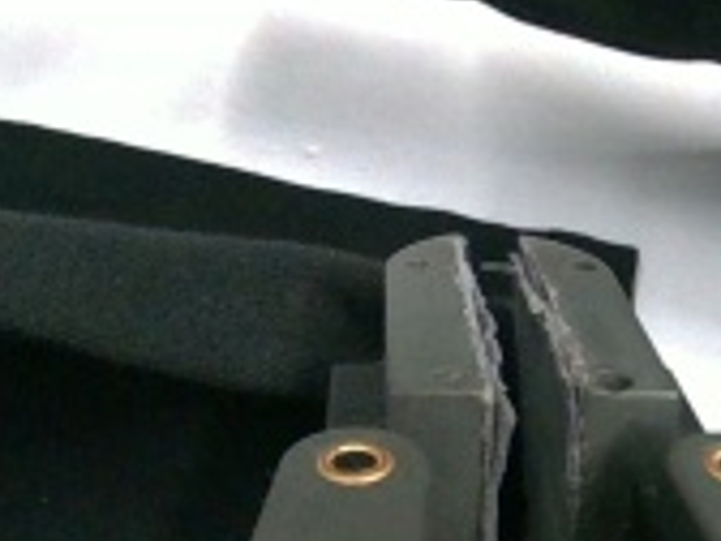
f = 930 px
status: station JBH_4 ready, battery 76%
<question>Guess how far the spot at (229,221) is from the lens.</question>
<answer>about 19.5 cm</answer>
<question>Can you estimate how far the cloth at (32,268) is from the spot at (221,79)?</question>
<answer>about 7.7 cm</answer>
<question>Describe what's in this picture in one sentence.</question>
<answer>A dark grey two-jaw gripper with worn pads is seen from the wrist camera, over dark fabric lying on a bright white surface.</answer>
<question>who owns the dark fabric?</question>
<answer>I can't tell who owns it from a photo.</answer>
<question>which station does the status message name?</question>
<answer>The status message names station JBH_4.</answer>
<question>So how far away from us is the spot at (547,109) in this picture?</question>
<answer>about 22.8 cm</answer>
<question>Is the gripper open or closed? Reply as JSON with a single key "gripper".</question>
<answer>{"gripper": "open"}</answer>
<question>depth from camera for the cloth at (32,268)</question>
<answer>about 16.3 cm</answer>
